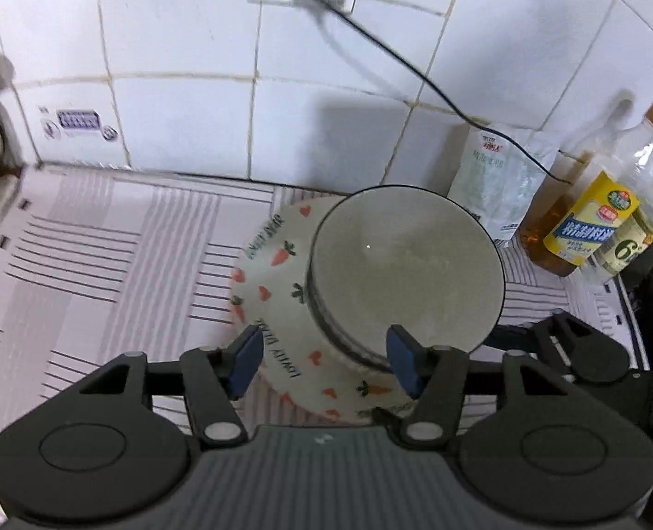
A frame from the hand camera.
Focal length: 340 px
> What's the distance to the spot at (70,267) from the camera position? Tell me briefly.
The range from the camera to the spot at (70,267) is 27 cm.
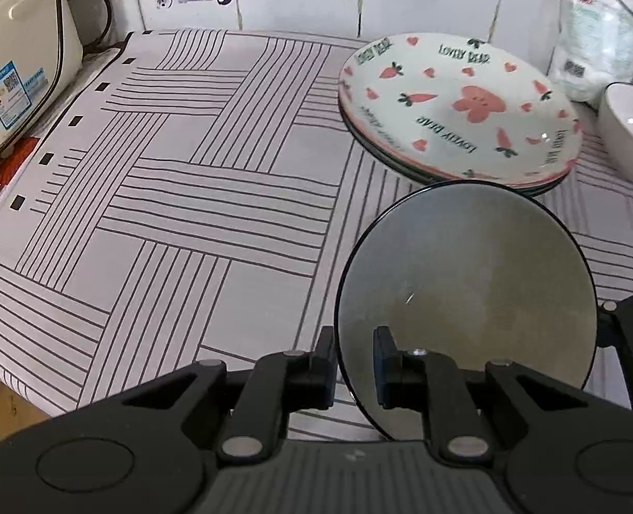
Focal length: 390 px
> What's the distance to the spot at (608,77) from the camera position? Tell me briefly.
The range from the camera to the spot at (608,77) is 27 cm.
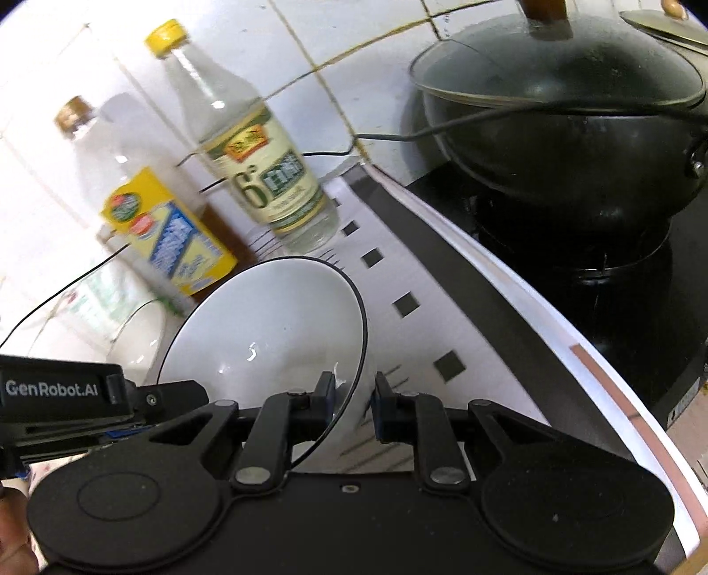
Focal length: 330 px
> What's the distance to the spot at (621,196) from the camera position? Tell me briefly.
The range from the camera to the spot at (621,196) is 14 cm.
